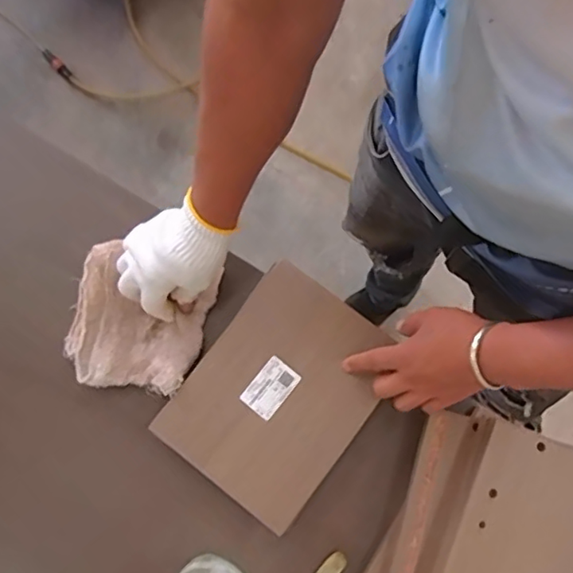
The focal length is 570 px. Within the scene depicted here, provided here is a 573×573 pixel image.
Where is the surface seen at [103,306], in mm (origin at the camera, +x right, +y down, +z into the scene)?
(-208, 23, 652)

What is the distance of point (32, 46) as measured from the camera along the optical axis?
53.38 inches

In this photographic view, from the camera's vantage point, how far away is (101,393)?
65.5 centimetres

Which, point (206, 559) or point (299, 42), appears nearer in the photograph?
point (299, 42)

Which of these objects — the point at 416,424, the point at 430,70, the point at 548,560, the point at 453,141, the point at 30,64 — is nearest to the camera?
the point at 453,141

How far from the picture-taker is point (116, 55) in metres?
1.39

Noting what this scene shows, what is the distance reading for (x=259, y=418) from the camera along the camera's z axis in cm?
61.3

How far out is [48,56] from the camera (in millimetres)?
1360

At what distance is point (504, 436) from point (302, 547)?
0.808ft

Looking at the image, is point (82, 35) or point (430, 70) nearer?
point (430, 70)

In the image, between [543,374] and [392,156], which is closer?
[543,374]

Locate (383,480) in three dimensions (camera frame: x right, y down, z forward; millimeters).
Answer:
(109, 217, 640)

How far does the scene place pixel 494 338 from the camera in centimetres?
49.3

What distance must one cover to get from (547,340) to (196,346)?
35.9cm

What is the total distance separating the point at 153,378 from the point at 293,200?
81.3 centimetres

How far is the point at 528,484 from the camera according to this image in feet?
1.84

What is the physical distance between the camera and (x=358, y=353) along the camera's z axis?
1.965 feet

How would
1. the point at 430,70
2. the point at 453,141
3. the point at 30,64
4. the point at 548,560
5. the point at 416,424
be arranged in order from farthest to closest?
the point at 30,64
the point at 416,424
the point at 548,560
the point at 430,70
the point at 453,141

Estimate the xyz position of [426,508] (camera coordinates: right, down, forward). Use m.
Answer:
(0.145, 0.230, 0.592)

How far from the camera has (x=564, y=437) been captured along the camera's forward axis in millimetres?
1256

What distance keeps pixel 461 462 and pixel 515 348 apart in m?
0.17

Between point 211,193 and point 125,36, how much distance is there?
1.10 metres

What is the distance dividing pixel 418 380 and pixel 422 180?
0.19 m
